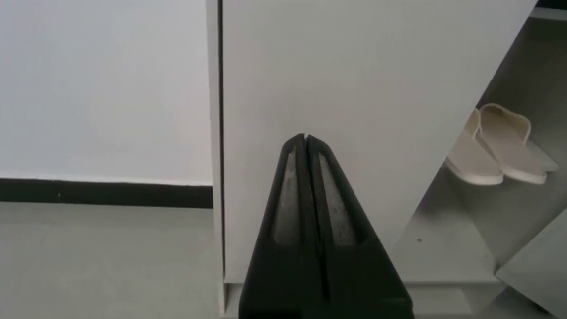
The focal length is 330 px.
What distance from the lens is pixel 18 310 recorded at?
0.498m

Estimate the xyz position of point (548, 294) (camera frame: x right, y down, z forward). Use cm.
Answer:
(36.1, 18.4, 44.8)

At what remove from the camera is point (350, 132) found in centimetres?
28.0

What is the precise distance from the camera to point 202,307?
0.528 m

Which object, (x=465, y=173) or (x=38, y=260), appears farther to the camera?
(x=38, y=260)

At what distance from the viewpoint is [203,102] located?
520 mm

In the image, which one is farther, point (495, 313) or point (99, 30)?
point (495, 313)

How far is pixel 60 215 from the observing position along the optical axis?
61.8cm

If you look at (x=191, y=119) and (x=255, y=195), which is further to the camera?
(x=191, y=119)

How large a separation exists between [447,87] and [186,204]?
0.530 metres

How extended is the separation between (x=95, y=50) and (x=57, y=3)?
0.068 meters

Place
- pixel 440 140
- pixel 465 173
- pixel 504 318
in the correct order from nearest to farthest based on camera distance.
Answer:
pixel 440 140 → pixel 465 173 → pixel 504 318

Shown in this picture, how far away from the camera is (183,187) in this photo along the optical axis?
62.7 cm

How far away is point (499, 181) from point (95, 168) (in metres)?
0.631

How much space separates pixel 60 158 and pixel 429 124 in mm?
605

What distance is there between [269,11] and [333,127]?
4.22 inches

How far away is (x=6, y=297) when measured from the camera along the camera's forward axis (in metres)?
0.509

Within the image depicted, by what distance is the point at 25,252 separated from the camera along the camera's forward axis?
0.561m

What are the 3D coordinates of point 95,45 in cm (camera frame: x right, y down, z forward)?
(-26.5, -16.1, 45.3)

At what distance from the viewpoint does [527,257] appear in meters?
0.444

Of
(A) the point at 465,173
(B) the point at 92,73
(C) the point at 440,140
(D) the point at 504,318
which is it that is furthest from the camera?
(D) the point at 504,318

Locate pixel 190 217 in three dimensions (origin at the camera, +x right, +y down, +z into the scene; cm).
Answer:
(-18.7, 11.4, 64.3)

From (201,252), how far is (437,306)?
1.407 feet
